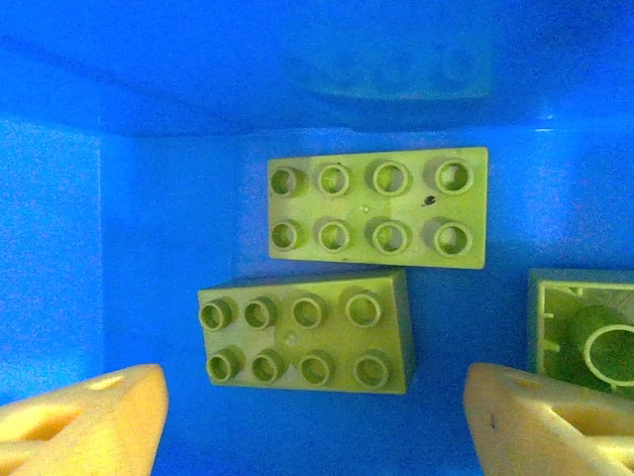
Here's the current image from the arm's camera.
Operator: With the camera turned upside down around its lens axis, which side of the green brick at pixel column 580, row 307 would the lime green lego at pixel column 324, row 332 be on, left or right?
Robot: right
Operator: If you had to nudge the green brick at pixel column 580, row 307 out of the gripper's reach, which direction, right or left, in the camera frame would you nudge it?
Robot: right
